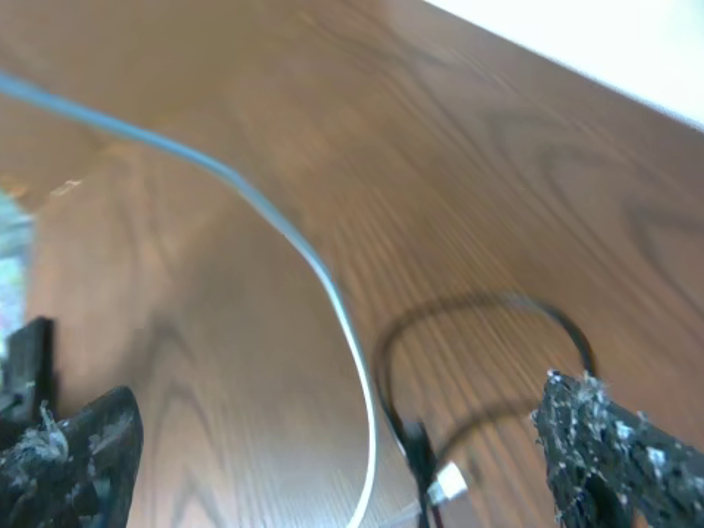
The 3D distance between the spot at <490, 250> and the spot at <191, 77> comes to 704 millimeters.
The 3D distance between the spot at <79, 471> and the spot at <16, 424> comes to 574 millimeters.
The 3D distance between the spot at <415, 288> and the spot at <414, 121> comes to 248 millimeters.
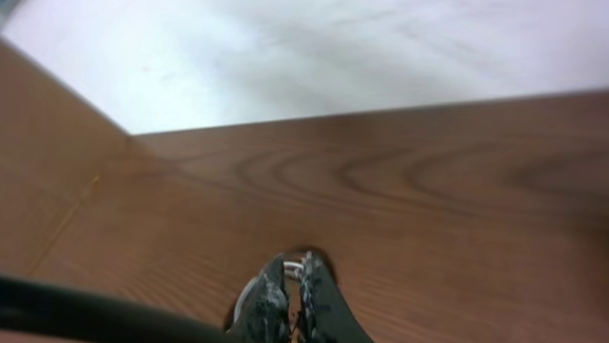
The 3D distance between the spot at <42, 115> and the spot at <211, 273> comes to 647 millimeters.
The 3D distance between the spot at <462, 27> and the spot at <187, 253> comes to 461 millimeters.
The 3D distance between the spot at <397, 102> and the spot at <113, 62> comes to 533 millimeters.
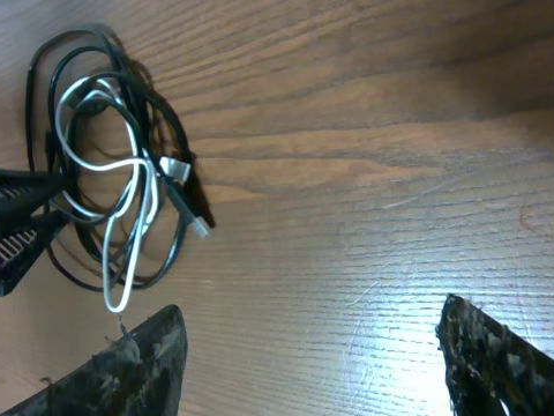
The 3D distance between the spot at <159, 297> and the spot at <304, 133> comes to 174 millimeters.
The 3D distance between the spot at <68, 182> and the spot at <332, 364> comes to 267 millimeters.
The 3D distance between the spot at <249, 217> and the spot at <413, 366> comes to 123 millimeters.
